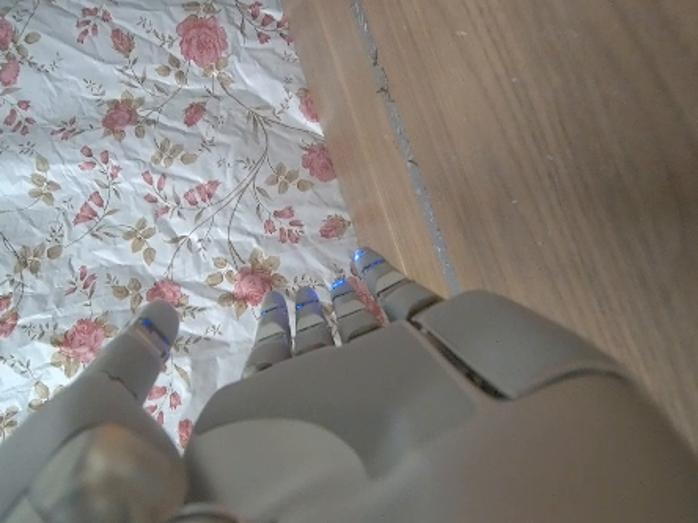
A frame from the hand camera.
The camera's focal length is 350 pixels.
nearer of the spot at (x=373, y=93) and the spot at (x=132, y=5): spot at (x=373, y=93)
the spot at (x=231, y=327) depth (from camera) (metres): 0.47
line length the spot at (x=231, y=327) to the spot at (x=687, y=168) (metres): 0.45
measured depth of the spot at (x=687, y=168) (metres): 0.12
estimated depth of the spot at (x=327, y=137) (metres): 0.53
the spot at (x=0, y=415) depth (from camera) (metres): 0.41
